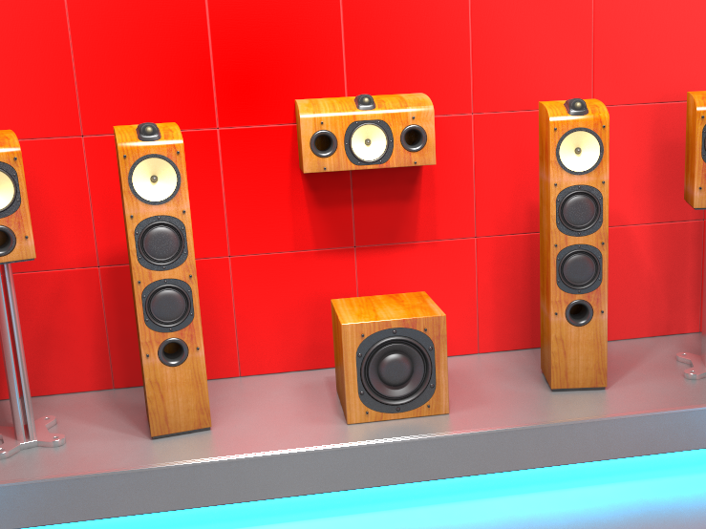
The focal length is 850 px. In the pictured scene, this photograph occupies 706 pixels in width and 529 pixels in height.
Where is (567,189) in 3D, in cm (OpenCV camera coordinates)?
(75, -26, 293)

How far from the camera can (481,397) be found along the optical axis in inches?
121

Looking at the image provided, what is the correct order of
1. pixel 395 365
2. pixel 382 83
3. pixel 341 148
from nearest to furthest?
pixel 395 365 < pixel 341 148 < pixel 382 83

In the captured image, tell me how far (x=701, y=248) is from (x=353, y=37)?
173cm

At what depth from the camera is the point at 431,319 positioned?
2.86 m

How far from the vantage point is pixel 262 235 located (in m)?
3.35

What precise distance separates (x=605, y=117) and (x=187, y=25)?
155cm

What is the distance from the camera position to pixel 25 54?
3.11 m

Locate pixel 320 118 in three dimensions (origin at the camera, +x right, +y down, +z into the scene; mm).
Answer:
(-116, -524, 3060)

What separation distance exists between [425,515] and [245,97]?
5.46 feet

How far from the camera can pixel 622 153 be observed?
11.4 feet

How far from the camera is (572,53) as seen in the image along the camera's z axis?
336cm

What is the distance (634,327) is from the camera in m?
3.63

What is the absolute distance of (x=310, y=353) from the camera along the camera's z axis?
11.4 feet

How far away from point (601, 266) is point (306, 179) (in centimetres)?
117

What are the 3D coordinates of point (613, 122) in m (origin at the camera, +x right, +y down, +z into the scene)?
(1.06, -0.58, 3.44)

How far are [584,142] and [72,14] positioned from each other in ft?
6.20

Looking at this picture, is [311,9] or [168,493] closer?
[168,493]

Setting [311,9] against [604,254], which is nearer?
[604,254]

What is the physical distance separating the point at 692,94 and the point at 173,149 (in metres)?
1.85

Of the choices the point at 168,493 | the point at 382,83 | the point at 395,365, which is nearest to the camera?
the point at 168,493

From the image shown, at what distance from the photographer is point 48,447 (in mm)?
2866

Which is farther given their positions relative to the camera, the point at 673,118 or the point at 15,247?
the point at 673,118
